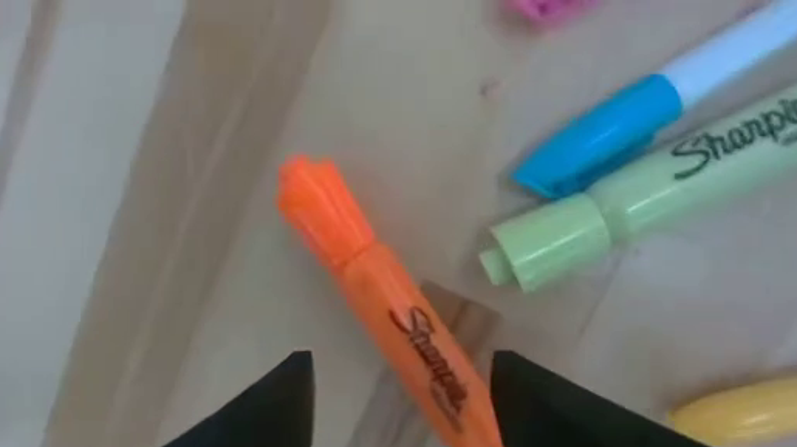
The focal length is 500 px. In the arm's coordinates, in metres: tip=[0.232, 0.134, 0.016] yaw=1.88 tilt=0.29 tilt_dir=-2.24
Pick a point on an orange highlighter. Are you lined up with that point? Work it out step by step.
Orange highlighter: pixel (412, 337)
Going straight down, the gripper lands at: (403, 364)
Error right in the picture ~ 0.002 m
Error up in the picture ~ 0.007 m
Picture right, in the arm's axes = (cos(yaw), sin(yaw)) = (cos(1.88), sin(1.88)) = (-0.304, 0.953)
Picture up, in the arm's axes = (-sin(yaw), cos(yaw)) = (-0.953, -0.304)
Move = error right * picture right + error up * picture up = 0.002 * (-0.304, 0.953) + 0.007 * (-0.953, -0.304) = (-0.007, 0.000) m
New position = tip + move = (0.232, 0.134) + (-0.007, 0.000) = (0.225, 0.134) m
Distance to move = sqrt((-0.007)**2 + 0.000**2) = 0.007 m
Lined up (within 0.02 m)? 0.007 < 0.02, so yes
